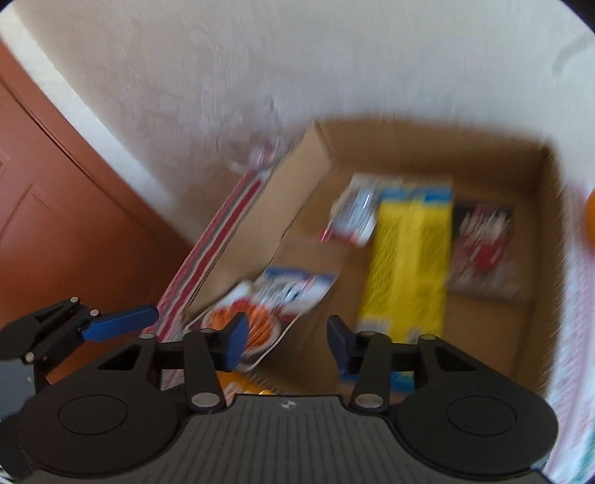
Need depth of the spot at pixel 511,185 from the camera.
A) 18.5 centimeters
B) 38.8 centimeters
-> A
Need depth of the spot at pixel 452,118 from the camera.
A) 22.1 centimeters
B) 41.5 centimeters
-> A
Need depth of the spot at pixel 156,48 from the camera.
A) 29.7 centimeters
B) 9.2 centimeters
C) 5.1 centimeters
D) 16.5 centimeters
-> A
Need depth of the spot at pixel 118,136 from the camera.
A) 64.1 centimeters
B) 133.1 centimeters
-> A
Need depth of the spot at pixel 158,323 from the camera.
A) 65.0 centimeters
B) 33.8 centimeters
C) 17.5 centimeters
-> B
Need depth of the spot at pixel 150,37 from the camera.
A) 27.8 centimeters
B) 17.4 centimeters
C) 44.5 centimeters
D) 10.9 centimeters
-> A
What is the distance between the camera and the spot at pixel 205,247?
A) 37.4 centimeters
B) 24.4 centimeters
-> A
